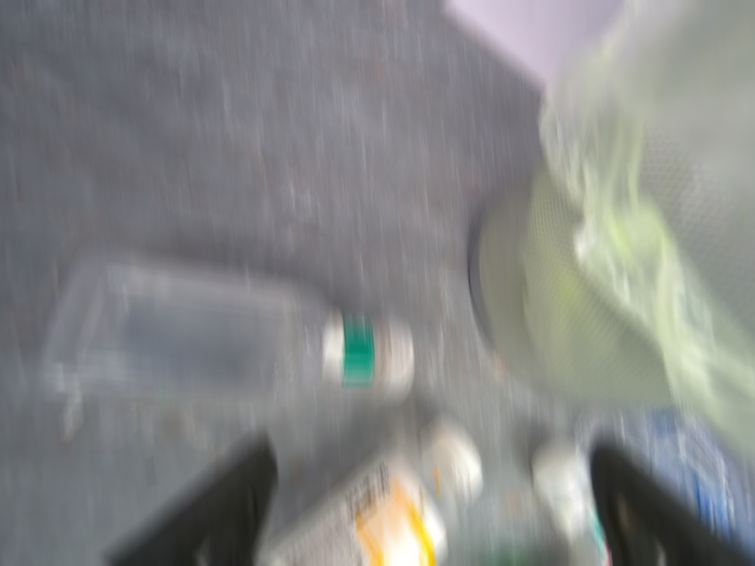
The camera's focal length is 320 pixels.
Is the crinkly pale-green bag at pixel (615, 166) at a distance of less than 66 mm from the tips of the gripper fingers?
No.
